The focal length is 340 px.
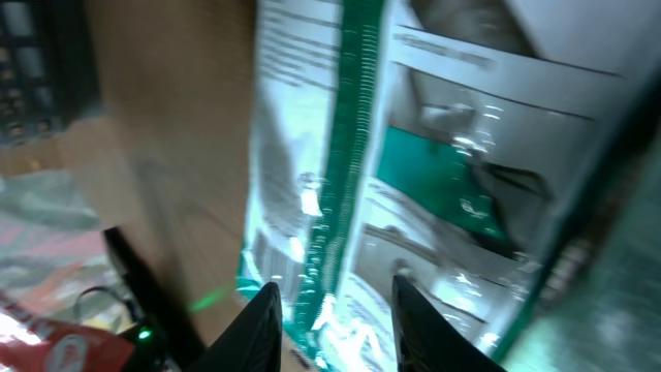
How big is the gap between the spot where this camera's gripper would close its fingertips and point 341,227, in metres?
0.040

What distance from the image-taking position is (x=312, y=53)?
0.115 meters

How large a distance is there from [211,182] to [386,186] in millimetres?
156

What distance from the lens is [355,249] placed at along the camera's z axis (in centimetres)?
12.7

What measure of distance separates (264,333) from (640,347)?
3.05 inches

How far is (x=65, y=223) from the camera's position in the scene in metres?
0.796

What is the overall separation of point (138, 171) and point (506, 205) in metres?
0.352

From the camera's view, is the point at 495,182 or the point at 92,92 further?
the point at 92,92

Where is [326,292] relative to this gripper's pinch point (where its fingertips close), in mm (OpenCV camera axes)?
(0, 13, 53)

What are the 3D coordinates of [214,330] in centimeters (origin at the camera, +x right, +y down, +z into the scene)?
(-10.6, 13.6, 31.3)

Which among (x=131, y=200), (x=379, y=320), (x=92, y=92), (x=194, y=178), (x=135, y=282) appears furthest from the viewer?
(x=135, y=282)

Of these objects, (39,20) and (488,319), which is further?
(39,20)

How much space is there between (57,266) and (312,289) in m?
0.965

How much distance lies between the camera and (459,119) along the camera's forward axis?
0.267 ft

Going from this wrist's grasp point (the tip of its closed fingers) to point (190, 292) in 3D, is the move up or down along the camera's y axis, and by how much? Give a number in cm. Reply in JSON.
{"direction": "down", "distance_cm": 7.3}

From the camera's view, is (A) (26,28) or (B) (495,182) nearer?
(B) (495,182)

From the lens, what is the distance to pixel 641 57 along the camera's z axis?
0.061 metres

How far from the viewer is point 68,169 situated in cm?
67.7

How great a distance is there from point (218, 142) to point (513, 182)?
170 millimetres

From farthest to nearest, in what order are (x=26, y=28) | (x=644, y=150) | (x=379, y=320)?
(x=26, y=28) > (x=379, y=320) > (x=644, y=150)

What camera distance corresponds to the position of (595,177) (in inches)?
2.81

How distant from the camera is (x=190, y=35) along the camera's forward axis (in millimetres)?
194

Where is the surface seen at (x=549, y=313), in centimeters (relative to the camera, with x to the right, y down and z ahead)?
(5.6, 3.3, 8.4)

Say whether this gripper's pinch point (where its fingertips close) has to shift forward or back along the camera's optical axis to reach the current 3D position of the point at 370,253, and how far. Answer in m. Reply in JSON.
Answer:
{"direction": "forward", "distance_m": 0.027}

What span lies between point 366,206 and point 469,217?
3.7 cm

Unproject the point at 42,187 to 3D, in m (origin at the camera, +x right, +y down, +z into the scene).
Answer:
(-0.621, 0.007, 0.724)

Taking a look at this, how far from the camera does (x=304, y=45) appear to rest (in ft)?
0.386
